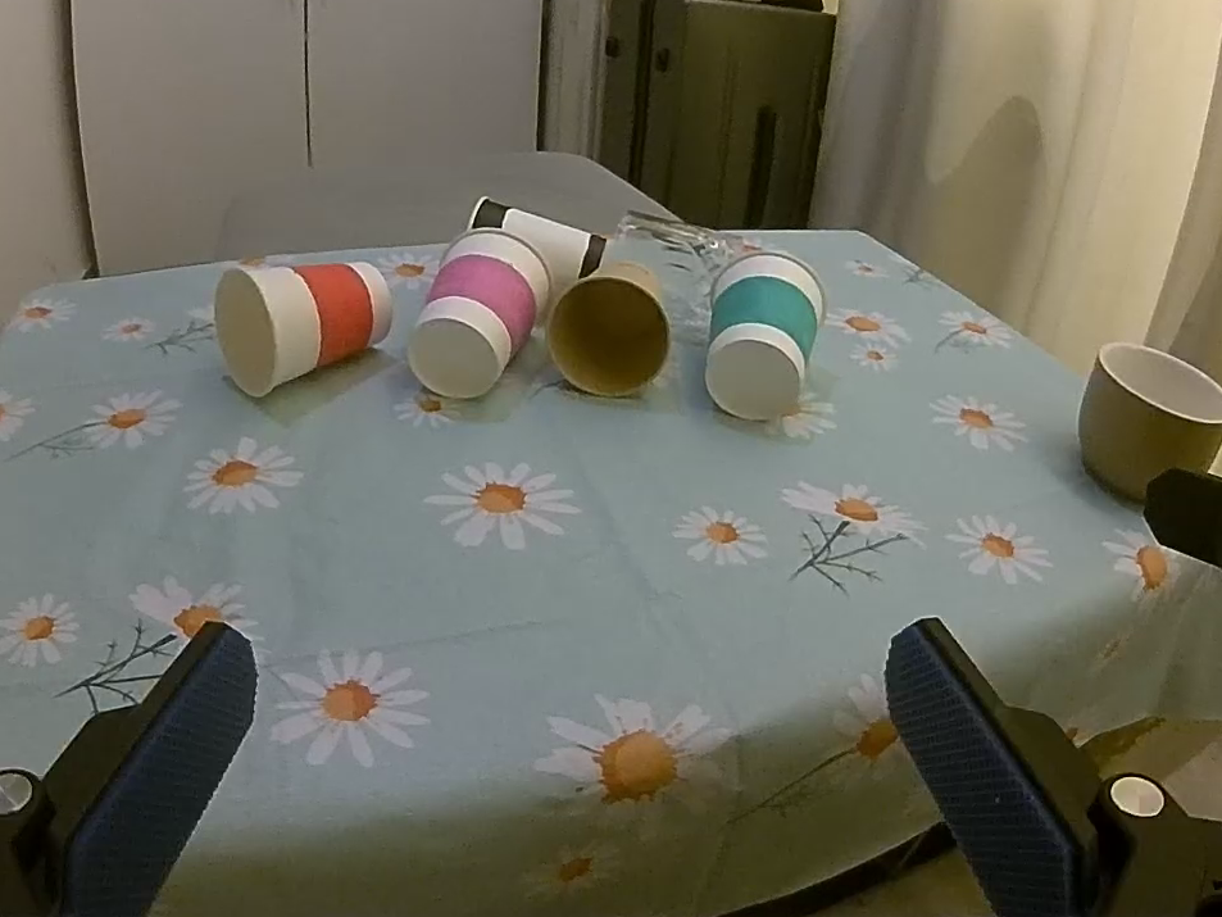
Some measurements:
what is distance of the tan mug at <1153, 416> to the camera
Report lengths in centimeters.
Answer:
35.3 cm.
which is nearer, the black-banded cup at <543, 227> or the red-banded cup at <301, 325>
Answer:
The red-banded cup.
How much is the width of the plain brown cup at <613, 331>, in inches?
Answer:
2.8 in.
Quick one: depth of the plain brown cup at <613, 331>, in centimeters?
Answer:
45.7 cm.
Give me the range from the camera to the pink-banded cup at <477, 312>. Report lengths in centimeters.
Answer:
42.2 cm.
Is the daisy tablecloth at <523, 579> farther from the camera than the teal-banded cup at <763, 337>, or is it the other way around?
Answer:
The teal-banded cup.
